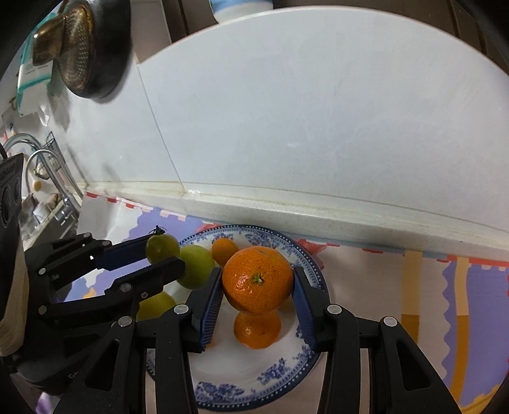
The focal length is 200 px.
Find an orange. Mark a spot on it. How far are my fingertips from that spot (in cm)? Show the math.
Where the fingertips would meet: at (259, 273), depth ≈ 12.9 cm
Orange: at (257, 275), depth ≈ 9.7 cm
Forward = object depth - fingertip depth = 9.7 - 12.9 = -3.2 cm
Right of the fingertips ≈ -0.1 cm
Down from the fingertips ≈ -0.8 cm
Distance = sqrt(forward^2 + right^2 + down^2) = sqrt((-3.2)^2 + (-0.1)^2 + (-0.8)^2) = 3.3 cm
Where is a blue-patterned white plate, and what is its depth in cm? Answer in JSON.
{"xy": [234, 377], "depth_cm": 13.3}
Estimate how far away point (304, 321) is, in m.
0.076
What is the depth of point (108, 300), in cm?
7.9
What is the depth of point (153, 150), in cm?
24.7
